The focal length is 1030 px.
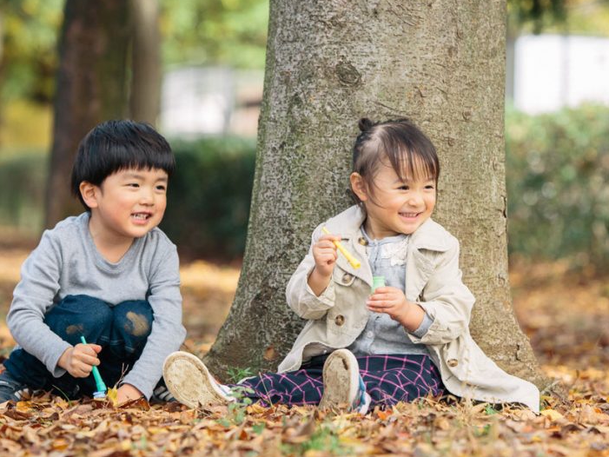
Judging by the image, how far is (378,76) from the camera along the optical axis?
3861mm

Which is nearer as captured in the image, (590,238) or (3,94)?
(590,238)

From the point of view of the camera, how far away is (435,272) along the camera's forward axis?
3.67 meters

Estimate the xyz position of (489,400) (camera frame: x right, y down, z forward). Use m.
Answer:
(0.66, 0.61, 3.63)

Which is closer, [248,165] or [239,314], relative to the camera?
[239,314]

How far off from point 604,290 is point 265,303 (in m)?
6.37

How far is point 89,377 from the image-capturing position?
389cm

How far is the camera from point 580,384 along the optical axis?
460 centimetres

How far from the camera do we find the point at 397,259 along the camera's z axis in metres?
3.71

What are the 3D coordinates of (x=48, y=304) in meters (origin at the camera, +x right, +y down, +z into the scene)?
(-0.94, 0.28, 3.83)

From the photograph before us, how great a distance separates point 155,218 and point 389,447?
1403 millimetres

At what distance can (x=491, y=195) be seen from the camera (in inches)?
158

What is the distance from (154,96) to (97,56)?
5.30m

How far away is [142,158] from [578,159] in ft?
23.8

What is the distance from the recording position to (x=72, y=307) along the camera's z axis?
3.82 m

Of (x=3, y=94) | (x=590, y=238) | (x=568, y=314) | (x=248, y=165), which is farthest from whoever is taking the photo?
(x=3, y=94)

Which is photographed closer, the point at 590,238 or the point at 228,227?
the point at 590,238

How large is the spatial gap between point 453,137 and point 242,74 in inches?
1307

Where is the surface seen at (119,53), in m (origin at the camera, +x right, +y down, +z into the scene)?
(-1.53, -1.45, 8.60)

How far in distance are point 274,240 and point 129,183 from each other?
23.8 inches

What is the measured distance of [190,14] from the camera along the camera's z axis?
79.7 ft

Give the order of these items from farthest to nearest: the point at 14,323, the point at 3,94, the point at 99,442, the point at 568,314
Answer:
the point at 3,94 > the point at 568,314 > the point at 14,323 > the point at 99,442

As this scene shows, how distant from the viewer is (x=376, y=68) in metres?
3.86
